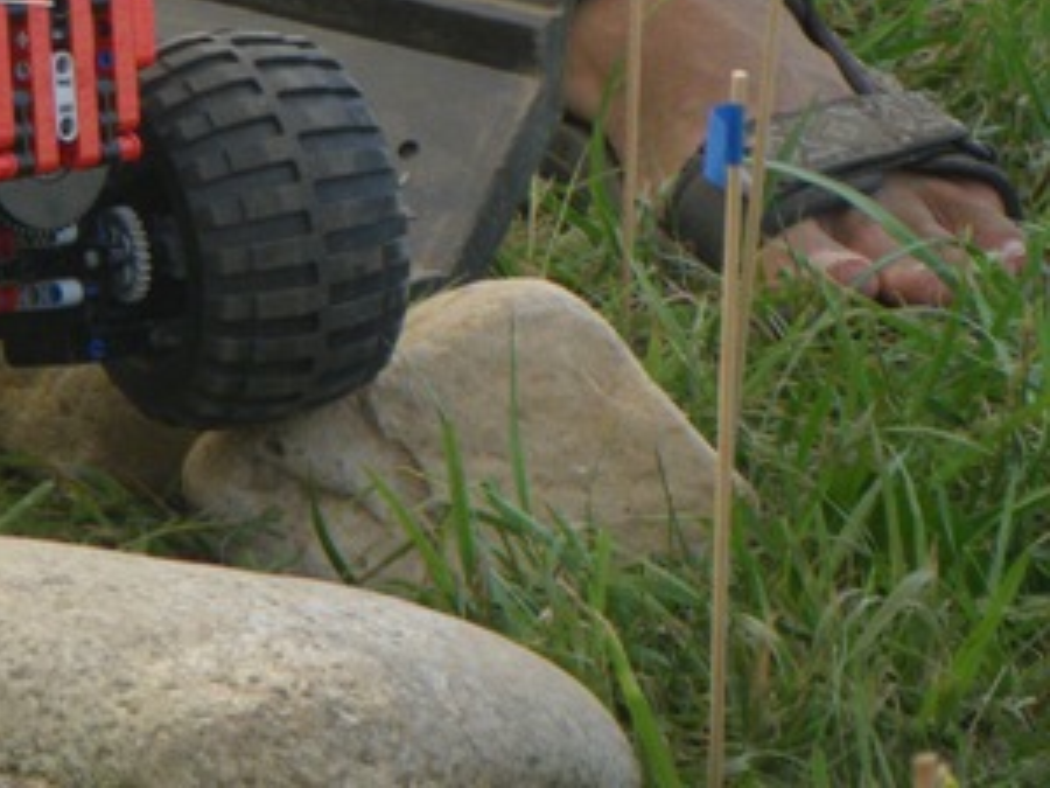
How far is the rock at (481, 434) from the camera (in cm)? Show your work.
Edges: (185, 502), (710, 441)
Real size ≈ 14.3 cm
Apparent size = √((710 - 185)² + (502 - 441)²) = 529 px
Focal length ≈ 9020 px
Depth = focal length × real size / apparent size = 9020 × 14.3 / 529 = 243.8 cm
